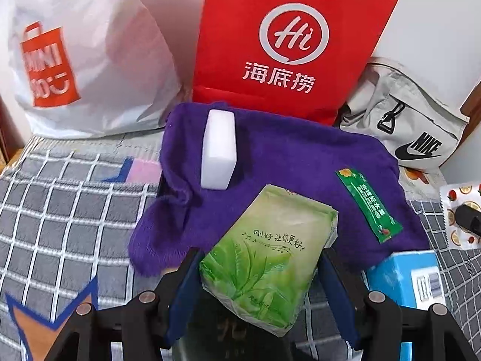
Input: Compared with the dark green book, which side edge of the frame is the green sachet at pixel (368, 210) closer to, right or left?
Output: right
Input: If the camera's near clipping plane were pushed steadily outward, which of the dark green book or the white sponge block at pixel (218, 150) would get clipped first?
Output: the dark green book
Input: If the photo were cut along a vertical line running between the white sponge block at pixel (218, 150) and the green sachet at pixel (368, 210), which piece would hold the green sachet at pixel (368, 210), the left or right one?
Output: right
Input: Suppose the gripper picks items starting from the bottom of the frame and working up. Which of the dark green book or the white sponge block at pixel (218, 150) does it pick second?
Output: the white sponge block
